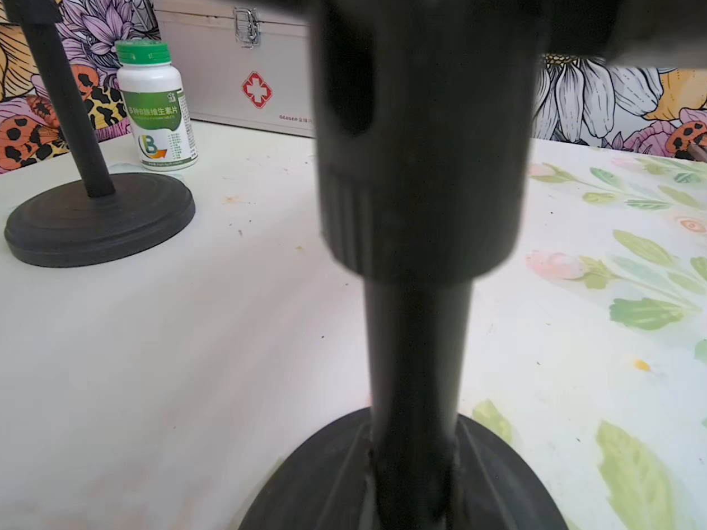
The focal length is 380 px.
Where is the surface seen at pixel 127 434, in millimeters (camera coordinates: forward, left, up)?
(185, 93, -66)

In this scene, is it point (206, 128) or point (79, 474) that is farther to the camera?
point (206, 128)

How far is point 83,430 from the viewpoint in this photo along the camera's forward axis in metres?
0.188

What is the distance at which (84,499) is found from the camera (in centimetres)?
16.5

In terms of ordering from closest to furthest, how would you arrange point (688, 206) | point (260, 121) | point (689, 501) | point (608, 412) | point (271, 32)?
point (689, 501)
point (608, 412)
point (688, 206)
point (271, 32)
point (260, 121)

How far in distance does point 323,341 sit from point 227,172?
9.93 inches

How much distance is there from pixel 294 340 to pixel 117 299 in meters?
0.115

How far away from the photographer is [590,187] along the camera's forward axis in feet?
1.196

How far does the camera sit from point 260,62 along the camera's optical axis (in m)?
0.465

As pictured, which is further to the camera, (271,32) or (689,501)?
(271,32)

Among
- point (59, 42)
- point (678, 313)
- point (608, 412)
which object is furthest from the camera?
point (59, 42)

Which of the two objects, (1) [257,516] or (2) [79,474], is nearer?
(1) [257,516]

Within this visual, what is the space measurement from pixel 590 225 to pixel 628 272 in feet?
0.215

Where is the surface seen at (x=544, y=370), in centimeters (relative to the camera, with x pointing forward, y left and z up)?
(19.1, -10.2, -5.2)

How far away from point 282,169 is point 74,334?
23.2 centimetres

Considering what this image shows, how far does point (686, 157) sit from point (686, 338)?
0.452 meters

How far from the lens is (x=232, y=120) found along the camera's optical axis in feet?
1.718

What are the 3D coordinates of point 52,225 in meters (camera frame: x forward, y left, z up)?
(0.295, 0.202, 0.028)

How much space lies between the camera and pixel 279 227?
0.318 m

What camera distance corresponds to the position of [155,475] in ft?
0.557

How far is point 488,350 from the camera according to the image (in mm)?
205

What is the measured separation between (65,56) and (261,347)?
220 mm

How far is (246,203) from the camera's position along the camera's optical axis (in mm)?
352
